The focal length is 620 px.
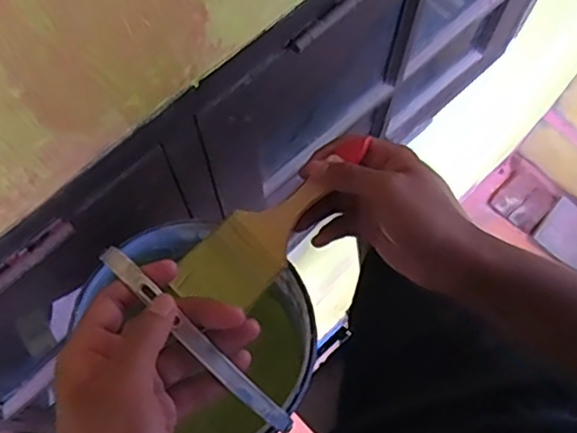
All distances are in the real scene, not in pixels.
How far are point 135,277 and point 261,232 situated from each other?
121mm

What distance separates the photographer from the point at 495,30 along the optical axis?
92.6 cm

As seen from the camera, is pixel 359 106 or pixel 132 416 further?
pixel 359 106

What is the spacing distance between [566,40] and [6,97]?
202.2 cm

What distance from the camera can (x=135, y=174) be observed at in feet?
1.569

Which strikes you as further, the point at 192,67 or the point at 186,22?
the point at 192,67

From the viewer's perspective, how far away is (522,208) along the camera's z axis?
7.926ft

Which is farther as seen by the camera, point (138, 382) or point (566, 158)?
point (566, 158)

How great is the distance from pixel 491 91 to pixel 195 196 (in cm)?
189.5

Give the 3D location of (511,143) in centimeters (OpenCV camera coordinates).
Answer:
(84.3, -27.8, 238.6)

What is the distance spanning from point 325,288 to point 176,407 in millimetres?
996

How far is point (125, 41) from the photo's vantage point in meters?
0.350

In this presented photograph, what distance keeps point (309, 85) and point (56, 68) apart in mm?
335

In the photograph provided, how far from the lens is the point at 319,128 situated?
2.439ft

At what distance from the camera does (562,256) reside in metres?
2.361

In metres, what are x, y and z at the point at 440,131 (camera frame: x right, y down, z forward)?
(0.584, -0.325, 2.419)

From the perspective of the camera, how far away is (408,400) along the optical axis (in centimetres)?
53.2

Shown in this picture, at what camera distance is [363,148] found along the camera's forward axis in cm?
46.0

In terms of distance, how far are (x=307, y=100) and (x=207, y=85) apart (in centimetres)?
22.8

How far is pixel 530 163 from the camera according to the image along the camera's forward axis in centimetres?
253.3

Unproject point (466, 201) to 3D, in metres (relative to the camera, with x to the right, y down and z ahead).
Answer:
(0.699, -0.057, 2.464)

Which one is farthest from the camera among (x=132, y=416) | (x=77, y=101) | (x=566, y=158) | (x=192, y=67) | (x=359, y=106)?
(x=566, y=158)

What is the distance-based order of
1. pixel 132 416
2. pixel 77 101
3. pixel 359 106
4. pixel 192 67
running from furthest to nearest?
pixel 359 106, pixel 192 67, pixel 77 101, pixel 132 416
